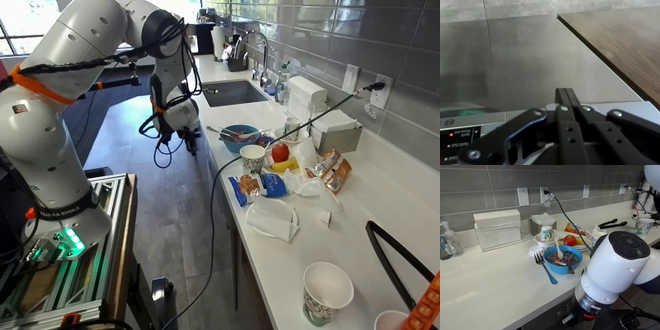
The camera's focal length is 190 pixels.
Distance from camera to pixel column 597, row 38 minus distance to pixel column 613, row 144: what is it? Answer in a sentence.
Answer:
The extra depth of pixel column 597, row 38 over pixel column 613, row 144 is 0.465 meters.
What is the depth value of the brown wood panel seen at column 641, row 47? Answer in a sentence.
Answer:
From the viewpoint of this photo, the brown wood panel seen at column 641, row 47 is 0.488 meters away.
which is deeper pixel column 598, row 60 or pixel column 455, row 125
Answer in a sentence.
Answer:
Between pixel column 598, row 60 and pixel column 455, row 125, the more distant from the lens is pixel column 598, row 60.
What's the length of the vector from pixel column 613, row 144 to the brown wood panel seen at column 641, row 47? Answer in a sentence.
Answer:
The direct distance between pixel column 613, row 144 and the brown wood panel seen at column 641, row 47 works out to 0.458 meters.
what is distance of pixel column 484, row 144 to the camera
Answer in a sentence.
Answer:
Pixel column 484, row 144 is at a depth of 0.089 meters.
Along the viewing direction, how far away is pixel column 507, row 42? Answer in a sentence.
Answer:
The camera sees pixel column 507, row 42 at a depth of 0.554 meters.
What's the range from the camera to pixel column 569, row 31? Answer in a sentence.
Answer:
From the lens, pixel column 569, row 31 is about 0.631 meters away.
